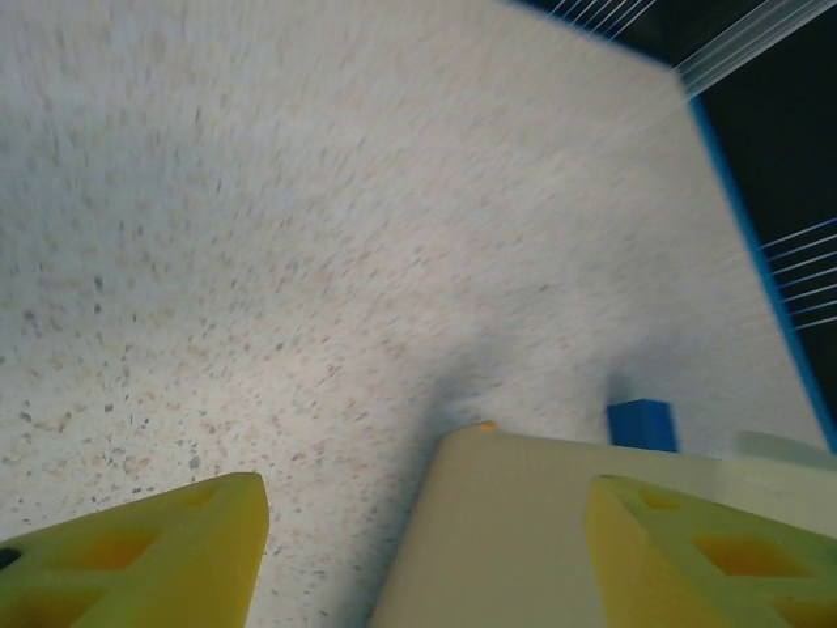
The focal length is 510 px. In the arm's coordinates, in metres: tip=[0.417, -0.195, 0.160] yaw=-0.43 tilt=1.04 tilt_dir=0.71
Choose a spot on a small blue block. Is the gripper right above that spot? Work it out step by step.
Small blue block: at (641, 424)
Where the gripper would land: (217, 521)
Gap right in the image ≈ 0.256 m
Gap up in the image ≈ 0.066 m
Image right, in the arm's axes = (cos(yaw), sin(yaw)) = (cos(-0.43), sin(-0.43)) = (0.909, -0.417)
Image up, in the arm's axes = (-sin(yaw), cos(yaw)) = (0.417, 0.909)
Move = gap right * image right + gap up * image up = 0.256 * (0.909, -0.417) + 0.066 * (0.417, 0.909) = (0.260, -0.047) m
New position = tip + move = (0.417, -0.195) + (0.260, -0.047) = (0.677, -0.242) m
Length of the move = sqrt(0.260^2 + (-0.047)^2) = 0.264 m
Lined up (within 0.02 m)? 0.264 >= 0.02, so no
